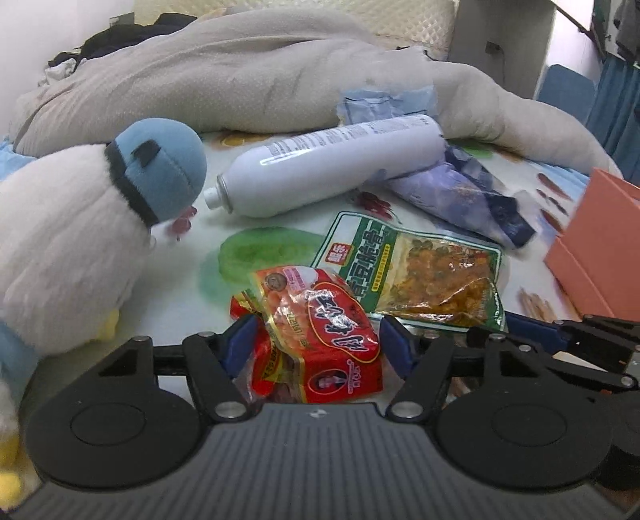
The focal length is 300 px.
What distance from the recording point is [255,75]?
338mm

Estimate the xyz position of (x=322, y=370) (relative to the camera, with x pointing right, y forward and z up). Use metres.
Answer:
(0.001, 0.125, -0.053)

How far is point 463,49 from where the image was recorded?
4.603 feet

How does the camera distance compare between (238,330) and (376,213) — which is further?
(376,213)

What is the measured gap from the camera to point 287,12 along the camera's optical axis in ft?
1.368

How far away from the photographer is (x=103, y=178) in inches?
4.32

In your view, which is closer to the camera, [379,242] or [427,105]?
[379,242]

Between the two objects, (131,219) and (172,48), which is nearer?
(131,219)

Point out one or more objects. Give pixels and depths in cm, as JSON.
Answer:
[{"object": "rumpled beige duvet", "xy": [259, 80], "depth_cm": 33.9}, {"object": "white spray can", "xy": [323, 164], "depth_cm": 22.8}, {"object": "red snack packet", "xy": [316, 337], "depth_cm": 13.4}, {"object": "green snack packet", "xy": [415, 271], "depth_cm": 21.5}]

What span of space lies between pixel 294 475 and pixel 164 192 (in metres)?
0.141

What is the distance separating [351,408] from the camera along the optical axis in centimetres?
6.1

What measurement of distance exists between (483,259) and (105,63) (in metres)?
0.744

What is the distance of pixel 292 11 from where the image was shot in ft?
1.393

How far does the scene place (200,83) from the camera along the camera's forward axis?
31.0 cm

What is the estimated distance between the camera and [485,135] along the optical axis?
46.6cm

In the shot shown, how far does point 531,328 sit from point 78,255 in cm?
24.8

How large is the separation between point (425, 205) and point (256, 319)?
20.1cm

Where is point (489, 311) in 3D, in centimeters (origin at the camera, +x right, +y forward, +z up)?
(11.4, 17.8, -4.1)
